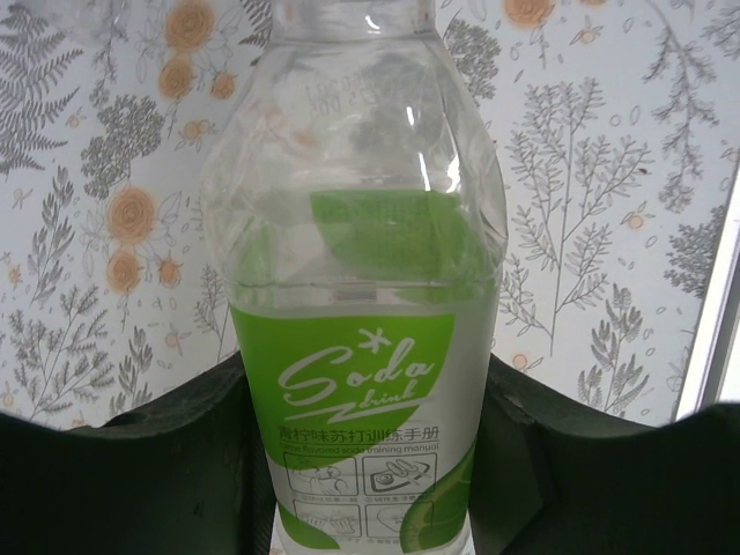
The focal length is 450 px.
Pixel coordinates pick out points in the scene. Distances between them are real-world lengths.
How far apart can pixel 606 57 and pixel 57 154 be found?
397 millimetres

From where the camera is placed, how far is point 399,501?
0.098 metres

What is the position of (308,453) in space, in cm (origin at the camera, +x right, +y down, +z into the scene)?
(-1.2, 3.6, 9.2)

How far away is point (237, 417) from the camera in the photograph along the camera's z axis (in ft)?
0.301

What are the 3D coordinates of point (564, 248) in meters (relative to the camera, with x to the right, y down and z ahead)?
(0.121, -0.018, 0.273)

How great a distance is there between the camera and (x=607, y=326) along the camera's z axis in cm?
26.6

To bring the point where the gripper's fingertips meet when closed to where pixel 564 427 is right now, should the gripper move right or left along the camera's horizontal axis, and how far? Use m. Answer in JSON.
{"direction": "right", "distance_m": 0.029}

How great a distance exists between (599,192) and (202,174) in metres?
0.264

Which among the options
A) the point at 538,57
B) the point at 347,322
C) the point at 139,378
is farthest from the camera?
the point at 139,378

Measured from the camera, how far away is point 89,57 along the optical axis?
13.73 inches

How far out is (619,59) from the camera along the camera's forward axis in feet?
0.894

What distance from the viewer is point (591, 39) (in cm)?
27.6

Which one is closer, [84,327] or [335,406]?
[335,406]

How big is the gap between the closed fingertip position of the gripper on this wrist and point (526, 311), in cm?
15.9

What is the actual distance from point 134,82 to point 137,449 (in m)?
0.362

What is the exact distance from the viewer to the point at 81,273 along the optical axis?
34.0 cm

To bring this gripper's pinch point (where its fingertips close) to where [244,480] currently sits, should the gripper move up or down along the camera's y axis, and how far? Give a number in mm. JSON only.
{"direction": "down", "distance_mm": 24}

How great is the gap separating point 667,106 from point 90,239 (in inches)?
15.78

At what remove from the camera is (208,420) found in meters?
0.078

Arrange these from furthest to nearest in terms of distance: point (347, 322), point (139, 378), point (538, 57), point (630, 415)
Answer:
point (139, 378) → point (538, 57) → point (630, 415) → point (347, 322)

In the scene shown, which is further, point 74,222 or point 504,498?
point 74,222

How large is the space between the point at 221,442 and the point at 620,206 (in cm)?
26.8

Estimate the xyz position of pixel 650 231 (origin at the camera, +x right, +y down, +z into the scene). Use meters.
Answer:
(0.168, -0.027, 0.264)

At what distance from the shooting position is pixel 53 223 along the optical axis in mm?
347

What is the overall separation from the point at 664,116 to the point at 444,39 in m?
0.142

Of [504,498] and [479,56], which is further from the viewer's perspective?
[479,56]

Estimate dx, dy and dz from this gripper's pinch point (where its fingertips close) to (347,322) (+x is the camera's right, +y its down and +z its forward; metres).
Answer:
(-0.004, -0.011, -0.073)
